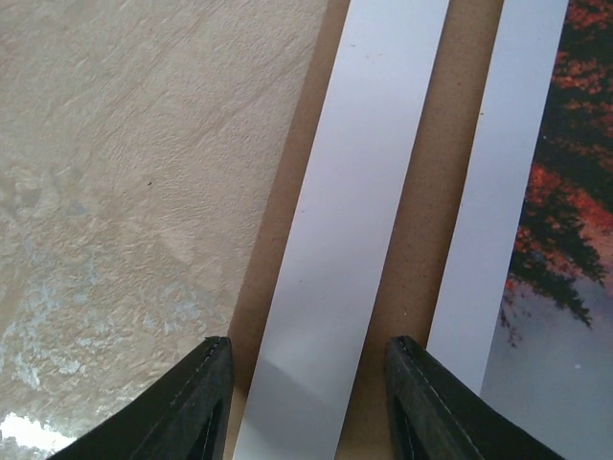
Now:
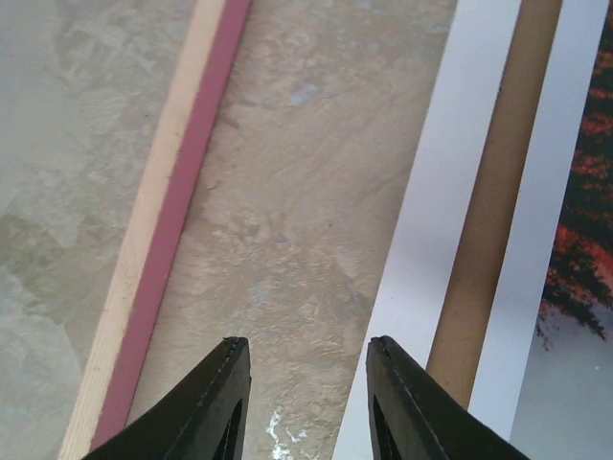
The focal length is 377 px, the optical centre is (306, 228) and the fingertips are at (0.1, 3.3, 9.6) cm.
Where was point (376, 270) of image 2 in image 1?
[222, 249]
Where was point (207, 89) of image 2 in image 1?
out of view
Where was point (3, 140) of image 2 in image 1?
out of view
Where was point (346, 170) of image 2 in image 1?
[171, 96]
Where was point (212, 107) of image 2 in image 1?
out of view
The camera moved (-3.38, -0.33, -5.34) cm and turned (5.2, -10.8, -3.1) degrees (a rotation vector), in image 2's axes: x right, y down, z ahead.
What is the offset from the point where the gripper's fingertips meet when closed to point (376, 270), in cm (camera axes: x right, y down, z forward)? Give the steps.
Same point in image 1: (222, 249)
Lens distortion: small
With the camera's turn undone = (222, 249) rotated by (-5.2, 10.8, 3.1) degrees = (292, 280)
Shift in x = 292 - 376 = -84 px
Pixels from centre = 292 - 306 = -14 px
Depth = (focal length · move right - pixels from centre · move ahead) / shift = (377 · (-3.38) - (-14) · (-5.34)) / (-84) = (-1274.26 - 74.76) / (-84) = -1349.02 / (-84) = 16.1 cm
Right of the camera = (x - centre x) · depth / focal length = (376 - 306) · 16.1 / 377 = 3.0 cm
Down from the camera = (y - centre y) · depth / focal length = (270 - 228) · 16.1 / 377 = 1.8 cm
Offset = (right, down, depth) - fingertips = (3.0, 1.8, 16.1) - (0.1, 3.3, 9.6) = (2.9, -1.5, 6.5) cm
Is that point where the fingertips would close? no
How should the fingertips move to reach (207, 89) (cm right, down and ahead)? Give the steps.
Same point in image 1: out of view, so can't triangulate
Depth by eye ≈ 17.5 cm
Right of the camera = (x - centre x) · depth / focal length = (207 - 306) · 17.5 / 377 = -4.6 cm
Down from the camera = (y - centre y) · depth / focal length = (89 - 228) · 17.5 / 377 = -6.5 cm
Offset = (right, down, depth) - fingertips = (-4.6, -6.5, 17.5) - (0.1, 3.3, 9.6) = (-4.7, -9.8, 7.9) cm
Is that point where the fingertips would close? no
